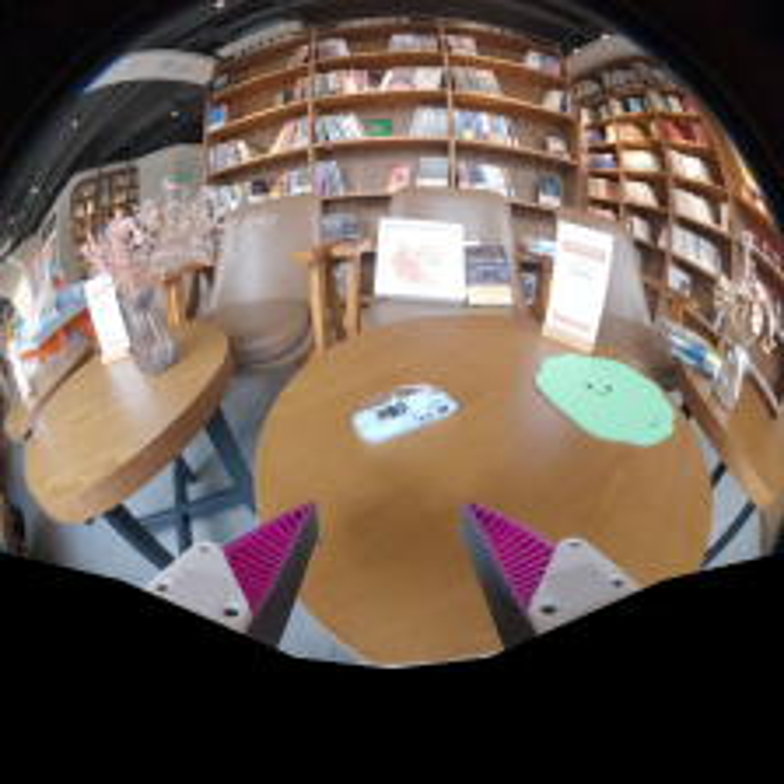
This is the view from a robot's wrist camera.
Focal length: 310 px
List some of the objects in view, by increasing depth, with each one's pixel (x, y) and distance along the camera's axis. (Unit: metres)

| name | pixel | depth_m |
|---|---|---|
| green placemat | [610, 400] | 0.348 |
| glass vase | [152, 344] | 0.401 |
| white sign stand | [579, 288] | 0.443 |
| brown leather chair | [628, 330] | 0.838 |
| dark book | [488, 281] | 0.936 |
| white framed picture | [421, 260] | 0.958 |
| brown leather chair | [267, 299] | 1.052 |
| dark book | [547, 187] | 1.526 |

